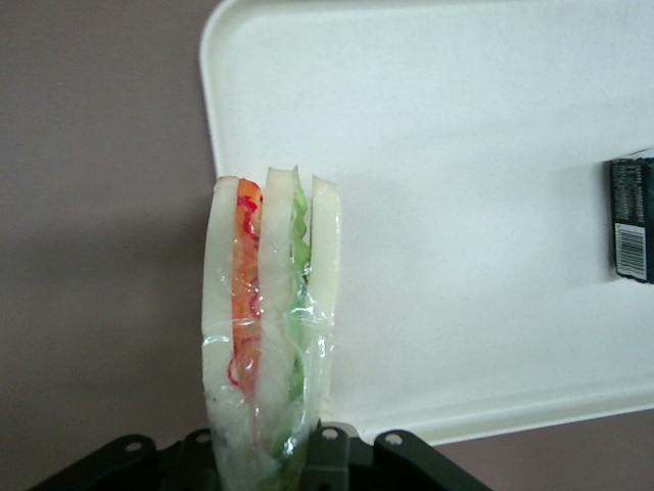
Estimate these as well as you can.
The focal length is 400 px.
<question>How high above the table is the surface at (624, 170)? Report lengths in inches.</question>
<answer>0.6</answer>
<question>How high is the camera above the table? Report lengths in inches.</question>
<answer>8.9</answer>
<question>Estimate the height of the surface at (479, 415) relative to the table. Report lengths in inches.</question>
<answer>0.0</answer>
